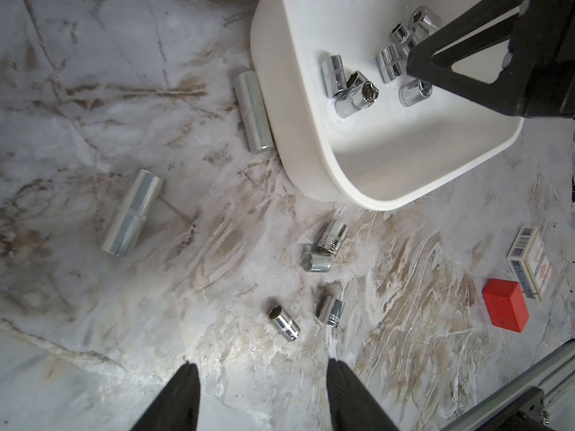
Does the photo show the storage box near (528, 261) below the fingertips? No.
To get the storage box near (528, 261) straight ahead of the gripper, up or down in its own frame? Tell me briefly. The gripper should go down.
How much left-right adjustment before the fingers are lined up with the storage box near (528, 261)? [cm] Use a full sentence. Centering the tool tip on the storage box near (528, 261) calls for a sideways translation of 36.2 cm right.
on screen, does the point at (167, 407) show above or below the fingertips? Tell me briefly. The point at (167, 407) appears below the fingertips in the photo.
